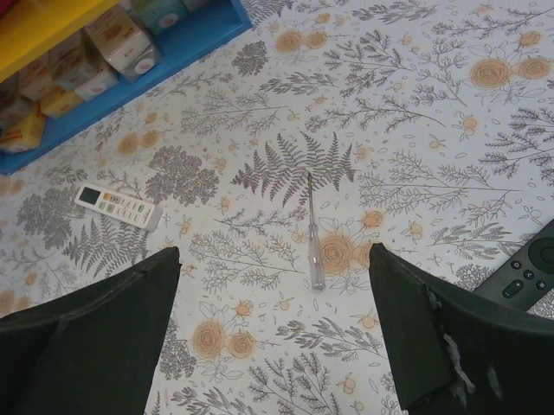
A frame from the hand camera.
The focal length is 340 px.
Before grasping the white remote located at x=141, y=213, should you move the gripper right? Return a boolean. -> False
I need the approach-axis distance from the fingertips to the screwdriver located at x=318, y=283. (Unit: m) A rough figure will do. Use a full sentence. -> Moving straight along its axis, the tool tip reaches the level of the screwdriver located at x=318, y=283 after 0.09 m.
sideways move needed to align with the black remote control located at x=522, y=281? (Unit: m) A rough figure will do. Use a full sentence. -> I need to move sideways to line up with the black remote control located at x=522, y=281, and the move is 0.22 m to the right.
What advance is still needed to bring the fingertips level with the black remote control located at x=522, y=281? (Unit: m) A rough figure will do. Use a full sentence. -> Counting only the direction the gripper points, the black remote control located at x=522, y=281 is ahead of the jaw tips by 0.06 m.
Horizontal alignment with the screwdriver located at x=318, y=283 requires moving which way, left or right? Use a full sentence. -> Relative to the gripper, the screwdriver located at x=318, y=283 is on the right.
